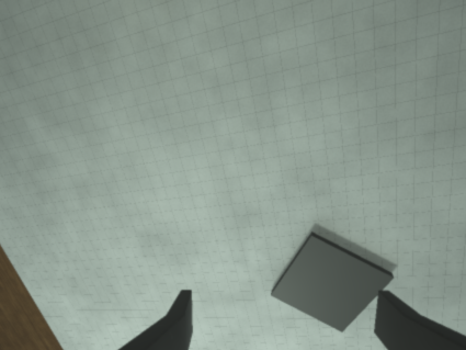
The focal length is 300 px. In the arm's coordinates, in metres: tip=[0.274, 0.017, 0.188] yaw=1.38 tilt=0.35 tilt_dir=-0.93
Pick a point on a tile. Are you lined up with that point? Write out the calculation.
Tile: at (330, 282)
Going straight down, the gripper lands at: (298, 204)
Offset right in the image: about 0.033 m
Offset up in the image: about -0.066 m
Image right, in the arm's axes = (cos(yaw), sin(yaw)) = (cos(1.38), sin(1.38)) = (0.190, 0.982)
Image up, in the arm's axes = (-sin(yaw), cos(yaw)) = (-0.982, 0.190)
Move = offset right * image right + offset up * image up = 0.033 * (0.190, 0.982) + (-0.066) * (-0.982, 0.190) = (0.071, 0.020) m
Goal = tip + move = (0.274, 0.017) + (0.071, 0.020) = (0.345, 0.037) m
Distance to move = sqrt(0.071^2 + 0.020^2) = 0.074 m
Lined up (within 0.02 m)? 0.074 >= 0.02, so no
